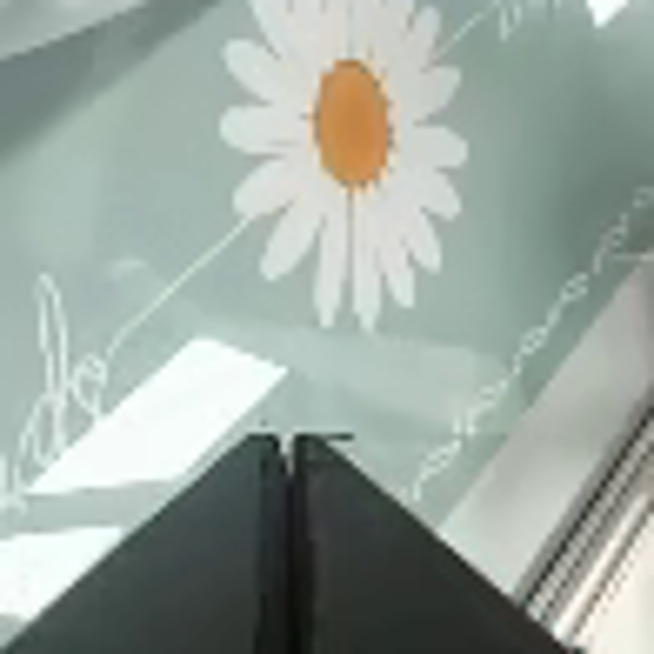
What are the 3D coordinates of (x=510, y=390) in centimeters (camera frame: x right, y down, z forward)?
(6.2, 2.1, 54.2)

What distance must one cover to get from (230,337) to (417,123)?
11.0cm

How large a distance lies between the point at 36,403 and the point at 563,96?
0.27 meters

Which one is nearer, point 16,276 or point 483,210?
point 16,276

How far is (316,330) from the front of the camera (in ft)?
1.51

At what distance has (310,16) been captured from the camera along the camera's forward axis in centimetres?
45.7

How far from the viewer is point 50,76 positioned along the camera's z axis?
37.8 cm

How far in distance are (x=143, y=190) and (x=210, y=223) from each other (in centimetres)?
2.7

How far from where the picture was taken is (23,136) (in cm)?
37.2

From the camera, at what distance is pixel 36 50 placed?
375 mm

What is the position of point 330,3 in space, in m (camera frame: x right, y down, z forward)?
(0.001, -0.095, 0.465)

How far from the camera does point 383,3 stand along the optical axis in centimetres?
48.6

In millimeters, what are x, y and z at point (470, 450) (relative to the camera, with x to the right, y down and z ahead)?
(46, 40, 523)

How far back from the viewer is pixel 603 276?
59.4 cm

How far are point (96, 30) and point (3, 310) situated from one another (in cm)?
7.5

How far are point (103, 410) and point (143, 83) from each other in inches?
3.27

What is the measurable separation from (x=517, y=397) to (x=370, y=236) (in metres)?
0.10

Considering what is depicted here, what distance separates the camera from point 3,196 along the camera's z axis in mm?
367

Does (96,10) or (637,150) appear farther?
(637,150)

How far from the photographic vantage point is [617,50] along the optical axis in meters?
0.60

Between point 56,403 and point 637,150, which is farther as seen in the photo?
point 637,150
